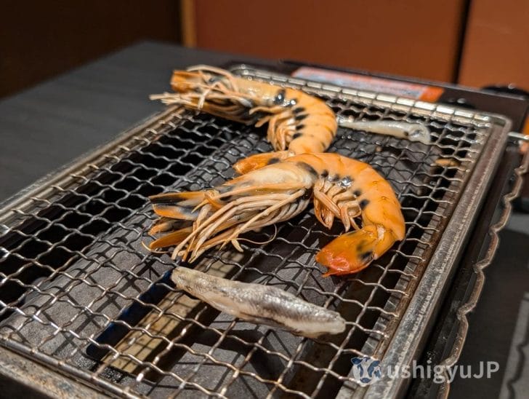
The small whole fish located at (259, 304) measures 1.6 centimetres across.
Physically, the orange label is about 9.8 centimetres in length.
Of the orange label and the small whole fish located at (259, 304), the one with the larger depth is the orange label.
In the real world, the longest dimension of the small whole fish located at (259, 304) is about 7.7 centimetres.
